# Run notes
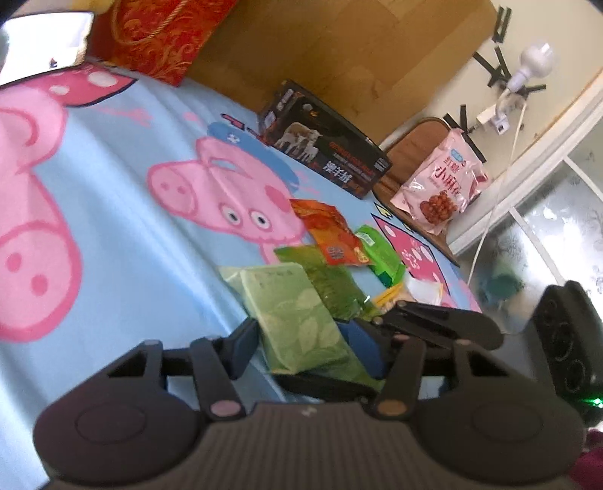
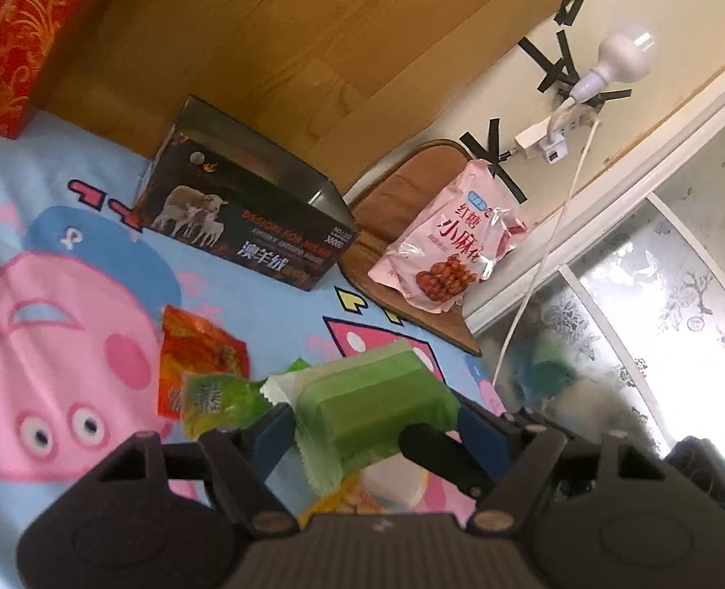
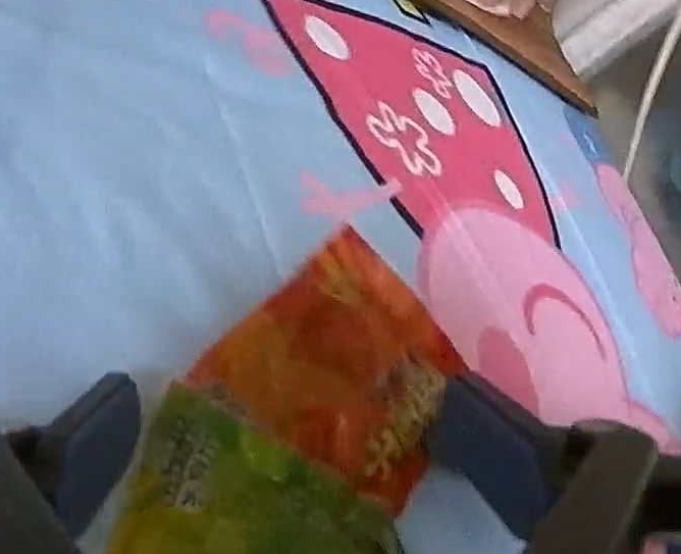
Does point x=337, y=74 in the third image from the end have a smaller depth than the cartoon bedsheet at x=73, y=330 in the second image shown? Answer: No
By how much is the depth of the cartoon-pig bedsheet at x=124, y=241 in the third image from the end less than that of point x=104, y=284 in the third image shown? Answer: 4.0 cm
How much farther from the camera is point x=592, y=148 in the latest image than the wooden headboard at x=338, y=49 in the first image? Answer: 17.3 cm
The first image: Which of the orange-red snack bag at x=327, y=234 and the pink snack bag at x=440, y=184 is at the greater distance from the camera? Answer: The pink snack bag
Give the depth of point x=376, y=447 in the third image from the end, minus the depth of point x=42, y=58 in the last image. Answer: -14.3 cm
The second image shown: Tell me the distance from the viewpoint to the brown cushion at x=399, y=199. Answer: 52.5 cm
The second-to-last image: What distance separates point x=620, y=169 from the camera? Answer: 61.6 cm
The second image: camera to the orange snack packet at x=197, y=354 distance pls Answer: 20.9 cm
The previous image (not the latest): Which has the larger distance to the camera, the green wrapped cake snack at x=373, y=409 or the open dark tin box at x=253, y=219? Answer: The open dark tin box
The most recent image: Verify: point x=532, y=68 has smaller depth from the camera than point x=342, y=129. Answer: No
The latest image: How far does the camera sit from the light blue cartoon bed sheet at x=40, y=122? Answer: 17.8 cm
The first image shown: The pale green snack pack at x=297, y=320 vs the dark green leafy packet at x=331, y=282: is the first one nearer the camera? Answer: Yes
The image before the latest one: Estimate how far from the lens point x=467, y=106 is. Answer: 45.3 cm
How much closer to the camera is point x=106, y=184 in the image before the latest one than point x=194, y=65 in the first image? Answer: 10.1 cm
